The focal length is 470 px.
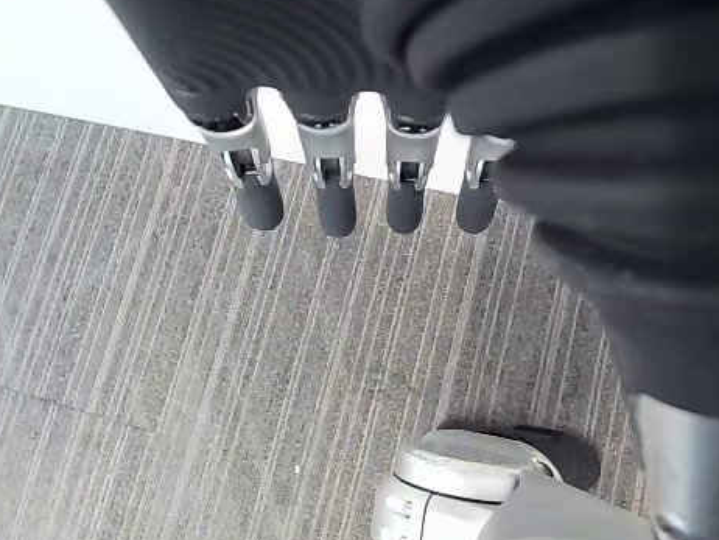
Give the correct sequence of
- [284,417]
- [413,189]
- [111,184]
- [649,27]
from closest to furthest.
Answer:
[649,27], [413,189], [284,417], [111,184]

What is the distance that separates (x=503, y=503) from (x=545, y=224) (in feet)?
0.647

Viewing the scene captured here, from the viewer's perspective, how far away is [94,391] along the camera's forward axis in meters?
0.619

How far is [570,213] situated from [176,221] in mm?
603

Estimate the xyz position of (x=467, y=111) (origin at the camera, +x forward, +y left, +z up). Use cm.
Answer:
(7.0, -1.7, 2.4)

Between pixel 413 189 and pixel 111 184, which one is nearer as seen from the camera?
pixel 413 189

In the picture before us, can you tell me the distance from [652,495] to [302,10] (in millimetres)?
106

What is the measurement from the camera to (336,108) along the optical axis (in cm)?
11.6

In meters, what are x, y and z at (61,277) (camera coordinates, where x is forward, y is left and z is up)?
(0.639, 0.359, -0.008)

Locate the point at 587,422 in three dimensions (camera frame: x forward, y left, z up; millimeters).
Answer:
(493, -249, -167)

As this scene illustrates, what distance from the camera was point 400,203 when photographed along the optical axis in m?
0.206

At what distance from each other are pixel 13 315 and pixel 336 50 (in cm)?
70.8

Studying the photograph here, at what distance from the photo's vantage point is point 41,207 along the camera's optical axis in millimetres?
653

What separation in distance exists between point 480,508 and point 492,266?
33.3cm

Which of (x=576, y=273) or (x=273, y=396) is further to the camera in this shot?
(x=273, y=396)

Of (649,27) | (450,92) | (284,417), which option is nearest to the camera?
(649,27)

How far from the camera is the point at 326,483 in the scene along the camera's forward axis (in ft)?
1.806

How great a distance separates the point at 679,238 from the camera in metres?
0.058

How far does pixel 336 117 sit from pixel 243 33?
2.11 inches

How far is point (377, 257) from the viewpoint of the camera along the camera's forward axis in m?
0.556

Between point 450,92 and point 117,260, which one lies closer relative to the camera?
point 450,92

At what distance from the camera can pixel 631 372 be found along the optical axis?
0.250 feet

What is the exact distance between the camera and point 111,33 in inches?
19.61
